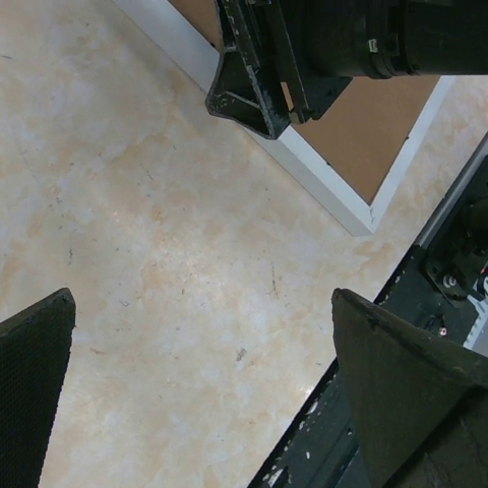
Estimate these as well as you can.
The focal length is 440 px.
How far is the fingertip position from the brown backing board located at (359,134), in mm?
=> 321 millimeters
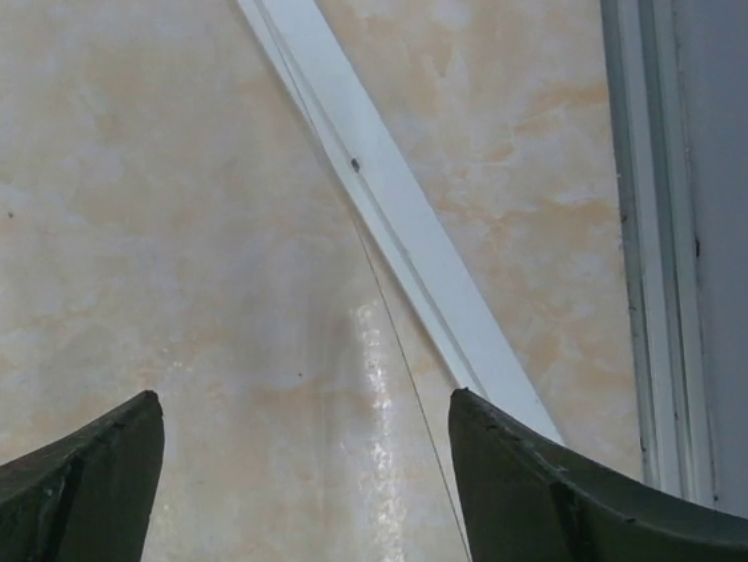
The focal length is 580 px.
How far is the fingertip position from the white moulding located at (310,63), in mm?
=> 135 millimeters
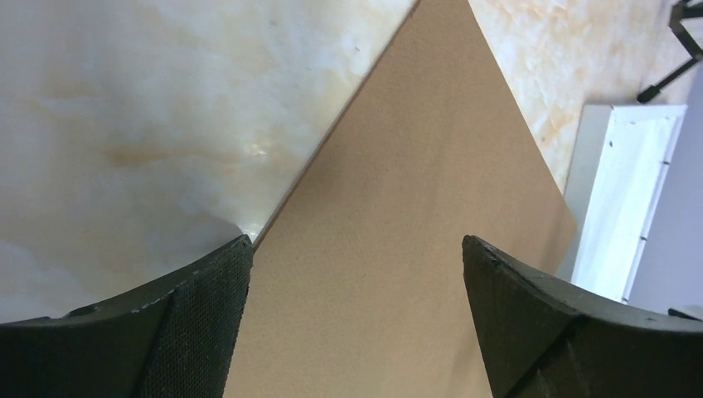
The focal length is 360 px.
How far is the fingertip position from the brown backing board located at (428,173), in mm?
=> 86 millimeters
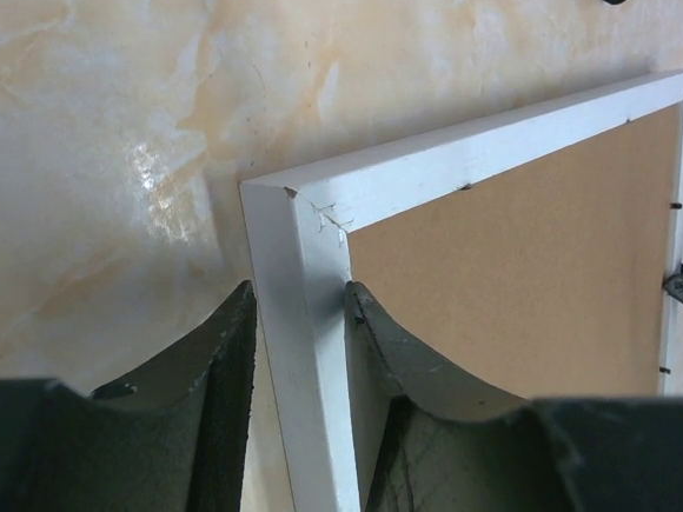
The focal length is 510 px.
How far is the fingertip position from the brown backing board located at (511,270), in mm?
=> 127 millimeters
